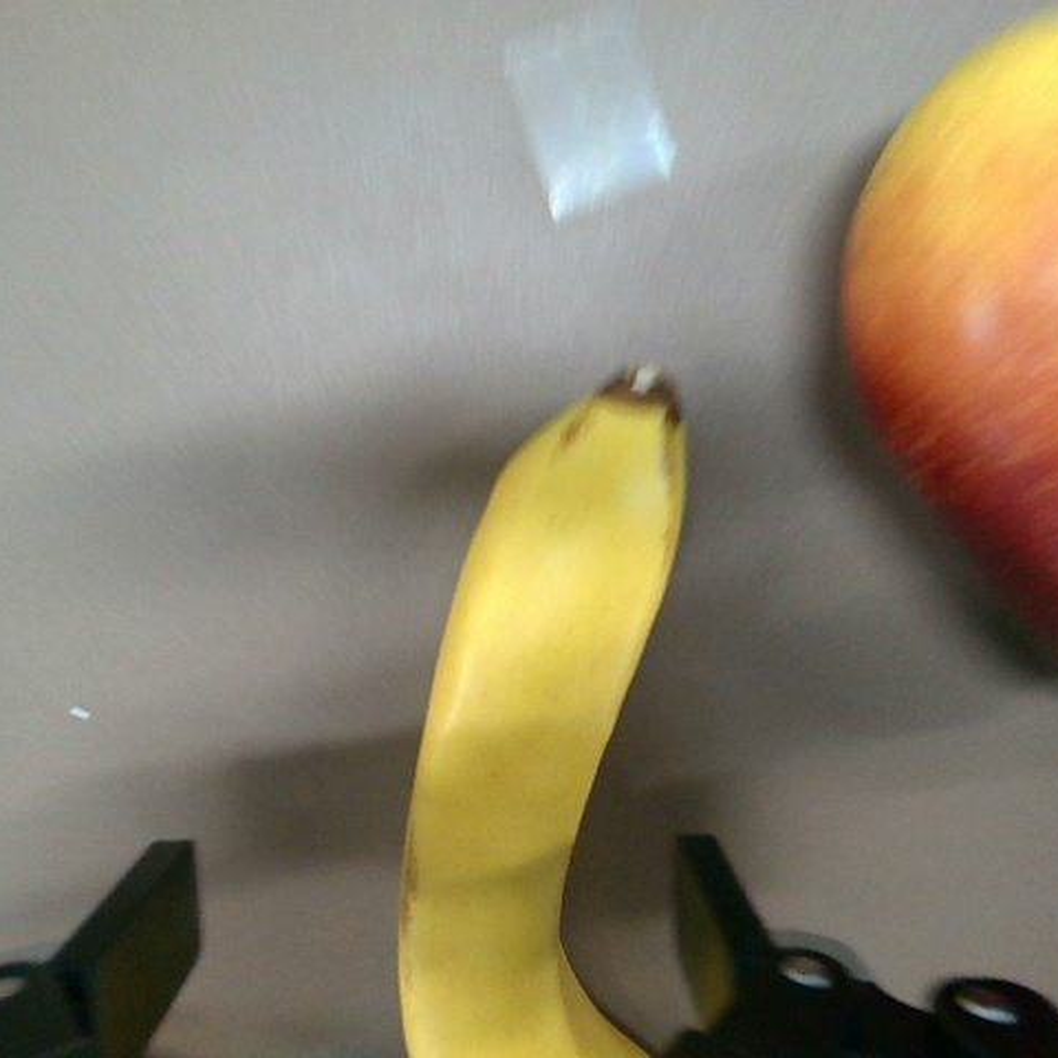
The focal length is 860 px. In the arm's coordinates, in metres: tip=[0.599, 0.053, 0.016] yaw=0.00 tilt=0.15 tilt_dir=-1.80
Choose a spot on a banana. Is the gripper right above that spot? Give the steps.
Banana: at (543, 708)
Spot straight below the gripper: (440, 861)
Gap right in the image ≈ 0.020 m
Gap up in the image ≈ 0.036 m
Image right, in the arm's axes = (cos(yaw), sin(yaw)) = (cos(0.00), sin(0.00)) = (1.000, 0.000)
Image up, in the arm's axes = (-sin(yaw), cos(yaw)) = (0.000, 1.000)
Move = gap right · image right + gap up · image up = 0.020 · (1.000, 0.000) + 0.036 · (0.000, 1.000) = (0.020, 0.036) m
New position = tip + move = (0.599, 0.053) + (0.020, 0.036) = (0.619, 0.089) m
Distance to move = √(0.020² + 0.036²) = 0.041 m
Lined up (within 0.02 m)? 0.041 ≥ 0.02, so no
